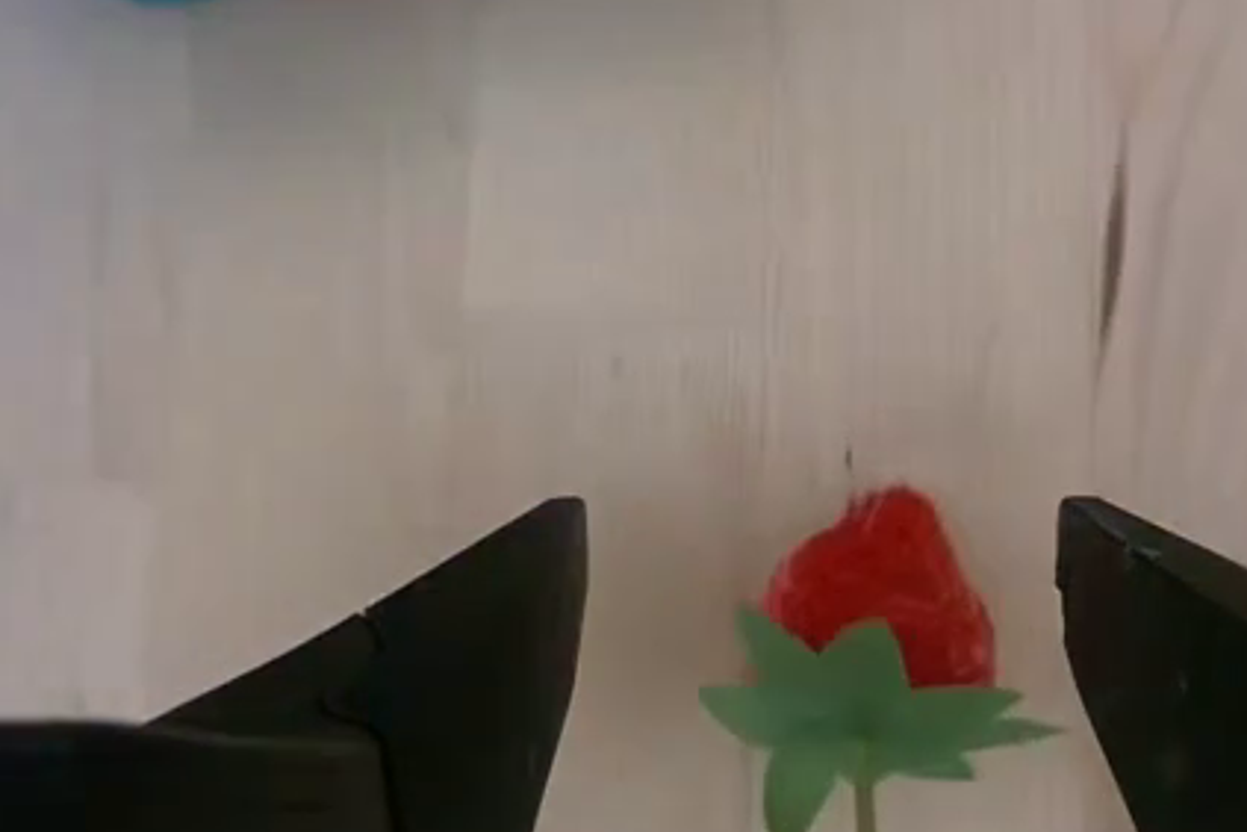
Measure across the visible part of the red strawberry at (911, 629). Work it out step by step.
Real span ≈ 2.6 cm
Opposite edges: (826, 531), (957, 682)
Span in pixels = √((957 - 826)² + (682 - 531)²) = 200 px
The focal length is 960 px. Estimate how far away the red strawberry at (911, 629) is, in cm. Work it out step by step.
Depth = focal length · real span / span in pixels = 960 · 2.6 / 200 = 12.5 cm
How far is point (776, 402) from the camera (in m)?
0.136
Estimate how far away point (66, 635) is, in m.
0.142
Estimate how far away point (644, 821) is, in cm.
13.3
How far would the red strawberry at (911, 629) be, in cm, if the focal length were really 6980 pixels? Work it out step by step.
Depth = focal length · real span / span in pixels = 6980 · 2.6 / 200 = 90.7 cm
